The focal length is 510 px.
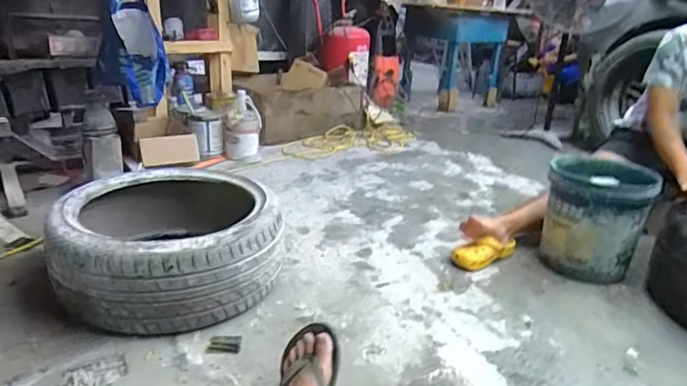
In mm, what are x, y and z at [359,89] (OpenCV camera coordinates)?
(92, -584, 2906)

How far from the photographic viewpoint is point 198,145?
7.638 feet

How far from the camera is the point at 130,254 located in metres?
1.120

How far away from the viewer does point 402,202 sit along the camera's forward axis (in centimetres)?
204.6

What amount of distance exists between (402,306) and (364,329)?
0.149 meters

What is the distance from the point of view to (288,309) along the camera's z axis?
1332mm

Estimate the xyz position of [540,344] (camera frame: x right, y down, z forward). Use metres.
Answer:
(0.477, 0.367, 1.244)

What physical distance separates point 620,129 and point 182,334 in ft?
5.263

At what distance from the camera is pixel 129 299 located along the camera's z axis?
1139 mm

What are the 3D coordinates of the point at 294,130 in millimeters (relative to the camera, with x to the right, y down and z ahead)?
(-257, -329, 2716)

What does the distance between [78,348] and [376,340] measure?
2.206ft

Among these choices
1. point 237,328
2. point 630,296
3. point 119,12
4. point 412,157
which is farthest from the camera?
point 412,157

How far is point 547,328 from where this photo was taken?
130.5 cm

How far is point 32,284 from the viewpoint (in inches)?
51.77

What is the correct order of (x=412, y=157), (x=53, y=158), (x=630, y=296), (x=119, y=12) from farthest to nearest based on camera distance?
(x=412, y=157) > (x=53, y=158) > (x=119, y=12) > (x=630, y=296)

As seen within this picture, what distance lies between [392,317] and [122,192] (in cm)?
85.1

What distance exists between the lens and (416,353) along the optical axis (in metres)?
1.194

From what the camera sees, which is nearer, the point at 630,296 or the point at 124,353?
the point at 124,353

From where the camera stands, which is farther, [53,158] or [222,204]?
[53,158]

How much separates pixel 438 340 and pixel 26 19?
2.145 m

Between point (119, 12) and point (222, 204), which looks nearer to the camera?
point (222, 204)

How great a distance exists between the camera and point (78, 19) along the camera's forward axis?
2225mm

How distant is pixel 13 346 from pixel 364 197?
1.281 meters
